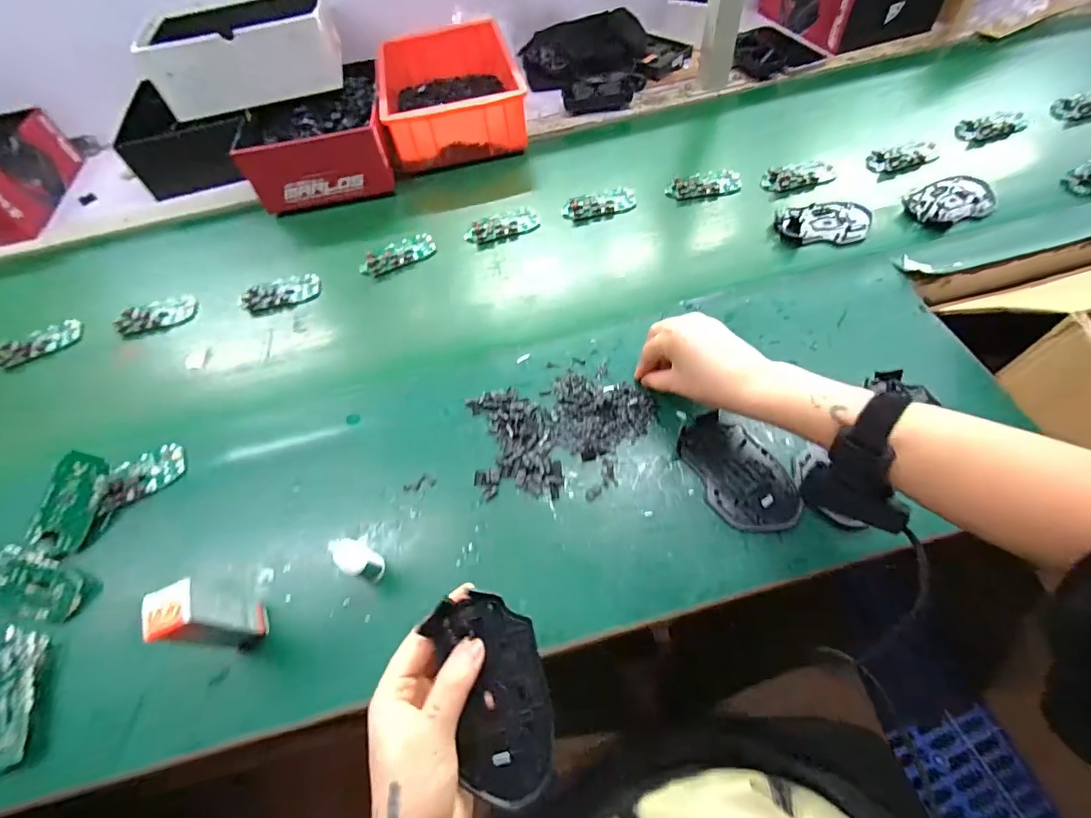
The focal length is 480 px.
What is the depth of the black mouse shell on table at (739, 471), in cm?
42.8
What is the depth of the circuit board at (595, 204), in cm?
64.7
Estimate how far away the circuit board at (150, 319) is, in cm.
60.5
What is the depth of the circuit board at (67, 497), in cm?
44.2
